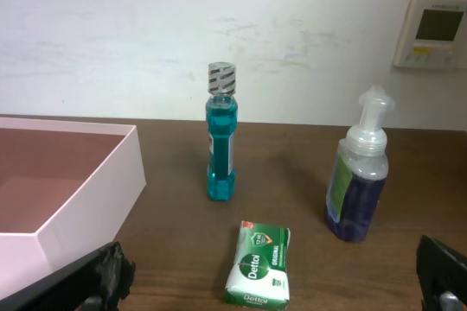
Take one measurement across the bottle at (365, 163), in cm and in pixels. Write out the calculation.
Physical span ≈ 5.6 cm
Endpoints: (336, 157), (387, 169)
Apparent span = sqrt((387 - 336)^2 + (169 - 157)^2) = 52 px
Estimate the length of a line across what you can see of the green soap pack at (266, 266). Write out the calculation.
Physical span ≈ 4.8 cm
Endpoints: (234, 261), (285, 270)
Apparent span = sqrt((285 - 234)^2 + (270 - 261)^2) = 52 px
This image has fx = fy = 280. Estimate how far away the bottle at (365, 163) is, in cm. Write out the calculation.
Distance = focal length * physical span / apparent span = 280 * 5.6 / 52 = 30.2 cm
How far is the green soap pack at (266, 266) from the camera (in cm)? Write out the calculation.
Distance = focal length * physical span / apparent span = 280 * 4.8 / 52 = 25.8 cm
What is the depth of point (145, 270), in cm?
28.2
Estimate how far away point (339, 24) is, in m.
0.538
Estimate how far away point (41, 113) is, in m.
0.599
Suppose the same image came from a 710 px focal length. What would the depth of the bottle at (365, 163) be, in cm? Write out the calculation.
Distance = focal length * physical span / apparent span = 710 * 5.6 / 52 = 76.5 cm
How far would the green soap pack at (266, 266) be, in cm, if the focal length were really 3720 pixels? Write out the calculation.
Distance = focal length * physical span / apparent span = 3720 * 4.8 / 52 = 343.4 cm
